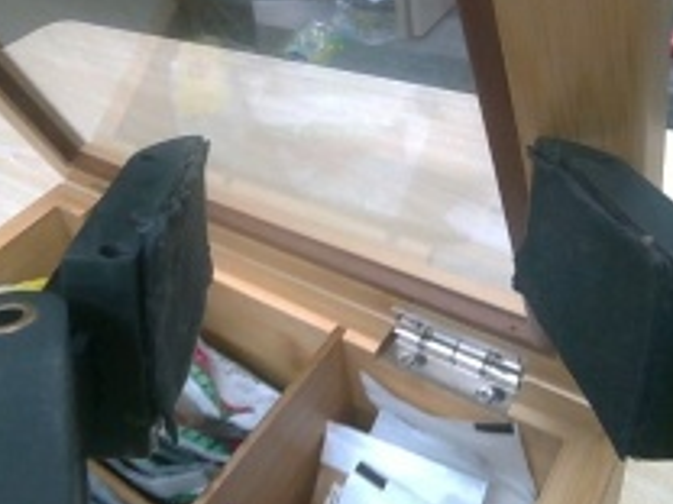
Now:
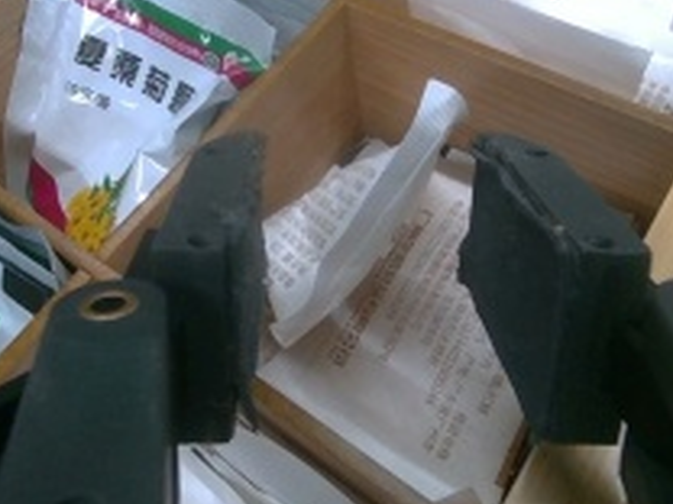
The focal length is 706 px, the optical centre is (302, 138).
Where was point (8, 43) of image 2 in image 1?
out of view
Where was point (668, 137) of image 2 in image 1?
out of view
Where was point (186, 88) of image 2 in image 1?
out of view
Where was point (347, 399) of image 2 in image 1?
out of view
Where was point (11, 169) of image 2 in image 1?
out of view
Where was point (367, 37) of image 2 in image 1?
out of view
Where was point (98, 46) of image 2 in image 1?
out of view
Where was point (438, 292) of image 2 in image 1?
out of view
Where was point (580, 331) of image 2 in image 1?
on the gripper
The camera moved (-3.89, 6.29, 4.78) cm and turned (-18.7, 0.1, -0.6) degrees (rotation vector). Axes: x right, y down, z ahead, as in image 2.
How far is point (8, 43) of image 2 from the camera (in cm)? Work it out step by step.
In image 1: out of view, so can't triangulate
Estimated depth ≈ 16.2 cm
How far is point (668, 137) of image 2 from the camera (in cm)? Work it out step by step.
In image 1: out of view, so can't triangulate
Estimated depth ≈ 11.2 cm
